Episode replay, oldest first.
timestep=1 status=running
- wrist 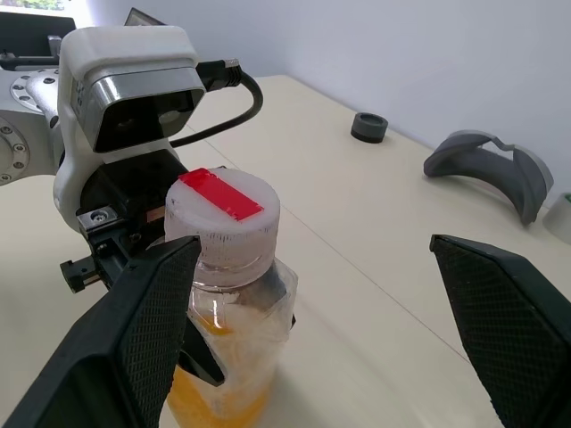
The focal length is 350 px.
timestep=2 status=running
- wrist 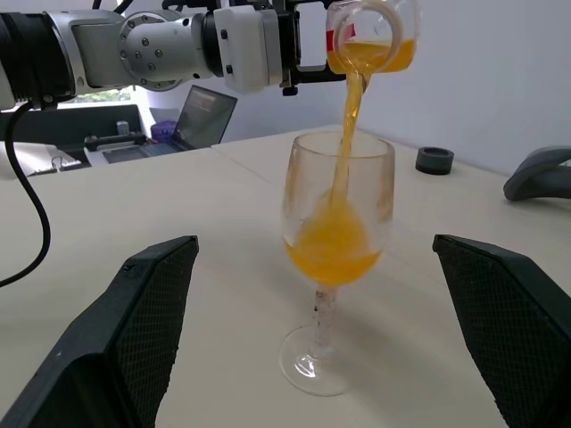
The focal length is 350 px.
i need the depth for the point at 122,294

~67 millimetres

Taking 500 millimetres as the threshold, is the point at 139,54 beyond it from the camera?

no

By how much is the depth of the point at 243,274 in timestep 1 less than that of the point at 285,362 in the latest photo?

132 millimetres

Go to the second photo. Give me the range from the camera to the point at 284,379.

~256 millimetres

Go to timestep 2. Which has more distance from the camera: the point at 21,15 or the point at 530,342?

the point at 21,15

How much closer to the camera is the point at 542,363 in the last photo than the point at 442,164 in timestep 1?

492 millimetres

